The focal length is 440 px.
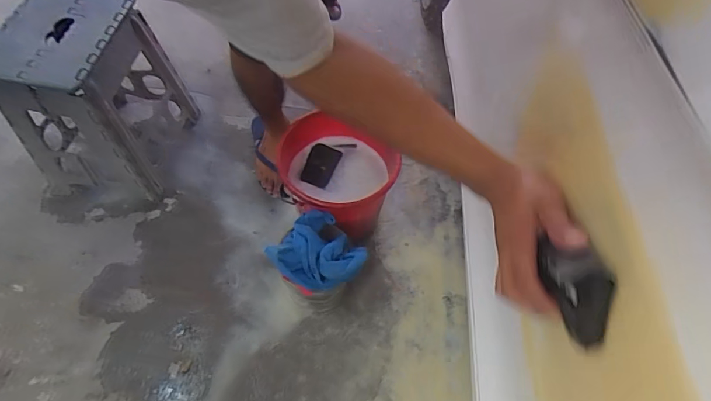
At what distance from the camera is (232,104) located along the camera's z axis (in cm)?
140.6

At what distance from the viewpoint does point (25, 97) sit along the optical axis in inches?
33.63

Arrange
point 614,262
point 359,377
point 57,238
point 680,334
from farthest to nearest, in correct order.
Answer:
point 57,238 → point 359,377 → point 614,262 → point 680,334

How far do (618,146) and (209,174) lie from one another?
41.70 inches

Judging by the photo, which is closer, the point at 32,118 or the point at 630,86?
the point at 630,86

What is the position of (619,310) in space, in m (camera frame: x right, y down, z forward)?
(0.197, 0.081, 0.327)

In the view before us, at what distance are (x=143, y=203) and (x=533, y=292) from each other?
3.229ft

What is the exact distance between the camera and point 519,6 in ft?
2.555

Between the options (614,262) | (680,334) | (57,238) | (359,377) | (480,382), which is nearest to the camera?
(680,334)

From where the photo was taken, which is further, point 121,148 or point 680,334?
point 121,148

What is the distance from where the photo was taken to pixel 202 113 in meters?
1.317

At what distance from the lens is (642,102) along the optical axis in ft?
1.120

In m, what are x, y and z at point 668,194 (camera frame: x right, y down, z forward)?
(0.213, -0.004, 0.299)

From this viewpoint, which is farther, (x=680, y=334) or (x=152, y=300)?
(x=152, y=300)

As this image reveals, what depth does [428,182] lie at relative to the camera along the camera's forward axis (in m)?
1.242

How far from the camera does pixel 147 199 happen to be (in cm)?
109.3

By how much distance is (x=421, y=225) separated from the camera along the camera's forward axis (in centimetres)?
117.6

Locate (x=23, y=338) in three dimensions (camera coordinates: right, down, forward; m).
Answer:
(-0.735, 0.304, 0.970)

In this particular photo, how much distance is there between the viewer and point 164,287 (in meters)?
1.054

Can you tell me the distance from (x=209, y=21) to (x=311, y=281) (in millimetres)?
1010

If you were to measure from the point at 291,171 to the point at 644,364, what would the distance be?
808 millimetres

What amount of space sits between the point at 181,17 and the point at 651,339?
1.476m

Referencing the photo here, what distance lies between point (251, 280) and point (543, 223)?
2.646ft
